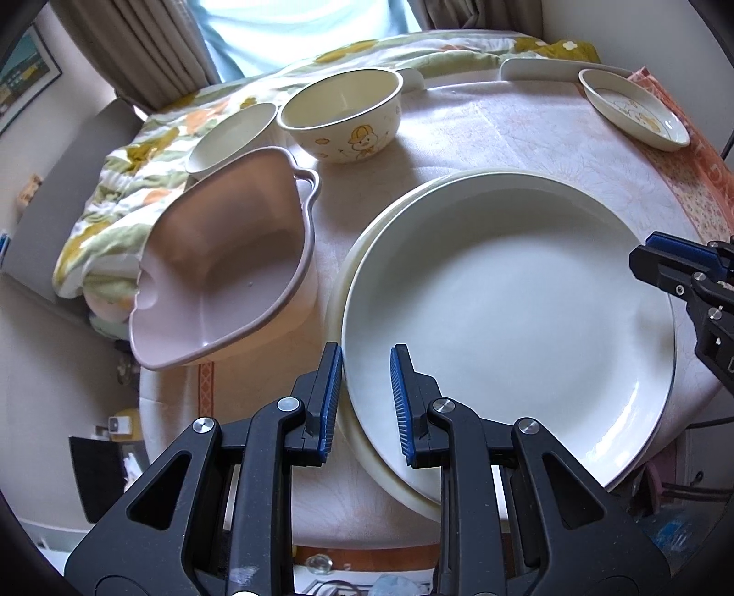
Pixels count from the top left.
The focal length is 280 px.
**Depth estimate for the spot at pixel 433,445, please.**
6.3 cm.

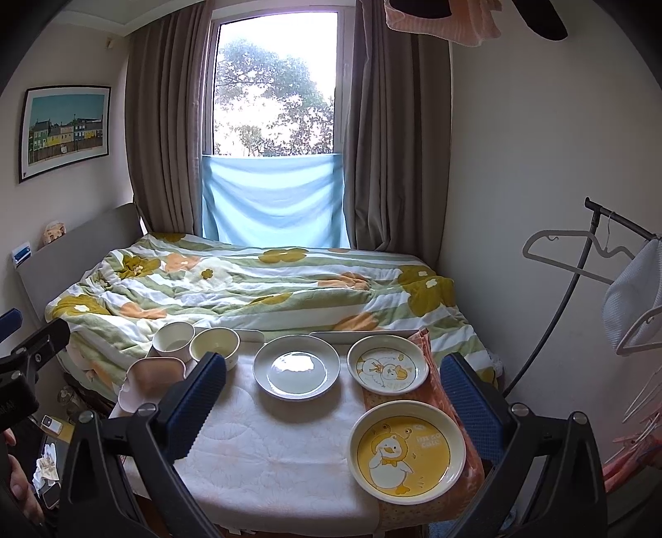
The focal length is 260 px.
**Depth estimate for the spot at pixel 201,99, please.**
114.6 cm.

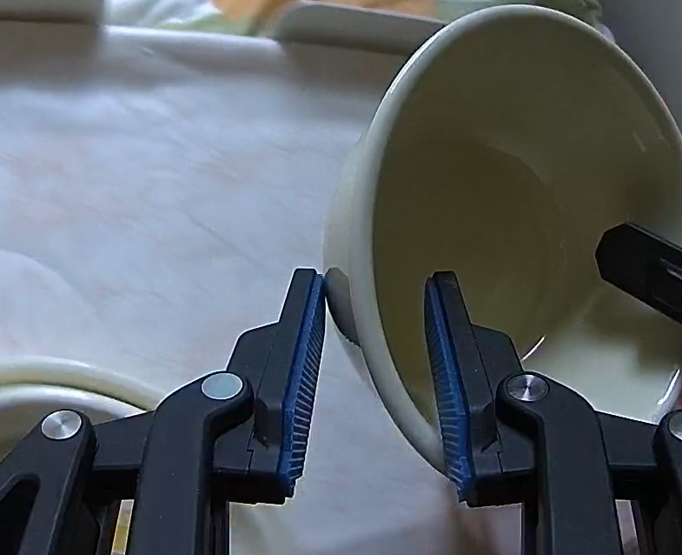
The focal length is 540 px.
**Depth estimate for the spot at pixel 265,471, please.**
7.3 cm.

